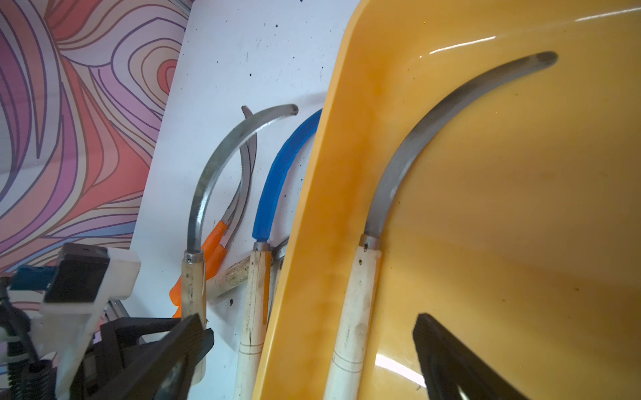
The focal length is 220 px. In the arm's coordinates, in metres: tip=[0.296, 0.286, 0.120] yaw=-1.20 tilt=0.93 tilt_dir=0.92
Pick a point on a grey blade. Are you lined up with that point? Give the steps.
Grey blade: pixel (521, 67)
Going straight down, the gripper lands at: (388, 301)
Gap right in the image ≈ 0.104 m
Gap up in the image ≈ 0.141 m
Image right, in the arm's axes = (cos(yaw), sin(yaw)) = (cos(-1.20), sin(-1.20)) = (0.362, -0.932)
Image up, in the arm's axes = (-sin(yaw), cos(yaw)) = (0.932, 0.362)
Move = gap right × image right + gap up × image up = 0.104 × (0.362, -0.932) + 0.141 × (0.932, 0.362) = (0.169, -0.046) m
Goal = tip + move = (0.296, 0.286) + (0.169, -0.046) = (0.465, 0.240) m
Length of the move = √(0.169² + (-0.046)²) = 0.175 m
Lined up (within 0.02 m)? 0.175 ≥ 0.02, so no
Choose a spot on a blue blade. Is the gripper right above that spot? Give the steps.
Blue blade: pixel (303, 132)
Going straight down, the gripper lands at: (388, 301)
Gap right in the image ≈ -0.072 m
Gap up in the image ≈ 0.158 m
Image right, in the arm's axes = (cos(yaw), sin(yaw)) = (cos(-1.20), sin(-1.20)) = (0.362, -0.932)
Image up, in the arm's axes = (-sin(yaw), cos(yaw)) = (0.932, 0.362)
Move = gap right × image right + gap up × image up = -0.072 × (0.362, -0.932) + 0.158 × (0.932, 0.362) = (0.121, 0.124) m
Goal = tip + move = (0.296, 0.286) + (0.121, 0.124) = (0.417, 0.410) m
Length of the move = √(0.121² + 0.124²) = 0.173 m
Lined up (within 0.02 m)? 0.173 ≥ 0.02, so no
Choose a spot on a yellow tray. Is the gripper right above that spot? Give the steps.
Yellow tray: pixel (510, 238)
Going straight down, the gripper lands at: (388, 301)
Gap right in the image ≈ 0.081 m
Gap up in the image ≈ 0.040 m
Image right, in the arm's axes = (cos(yaw), sin(yaw)) = (cos(-1.20), sin(-1.20)) = (0.362, -0.932)
Image up, in the arm's axes = (-sin(yaw), cos(yaw)) = (0.932, 0.362)
Move = gap right × image right + gap up × image up = 0.081 × (0.362, -0.932) + 0.040 × (0.932, 0.362) = (0.067, -0.061) m
Goal = tip + move = (0.296, 0.286) + (0.067, -0.061) = (0.363, 0.225) m
Length of the move = √(0.067² + (-0.061)²) = 0.091 m
Lined up (within 0.02 m)? 0.091 ≥ 0.02, so no
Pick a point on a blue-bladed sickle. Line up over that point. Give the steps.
Blue-bladed sickle: pixel (257, 296)
Going straight down, the gripper lands at: (388, 301)
Gap right in the image ≈ -0.115 m
Gap up in the image ≈ 0.000 m
Image right, in the arm's axes = (cos(yaw), sin(yaw)) = (cos(-1.20), sin(-1.20)) = (0.362, -0.932)
Image up, in the arm's axes = (-sin(yaw), cos(yaw)) = (0.932, 0.362)
Move = gap right × image right + gap up × image up = -0.115 × (0.362, -0.932) + 0.000 × (0.932, 0.362) = (-0.042, 0.107) m
Goal = tip + move = (0.296, 0.286) + (-0.042, 0.107) = (0.254, 0.393) m
Length of the move = √((-0.042)² + 0.107²) = 0.115 m
Lined up before moving (within 0.02 m)? 0.115 ≥ 0.02, so no
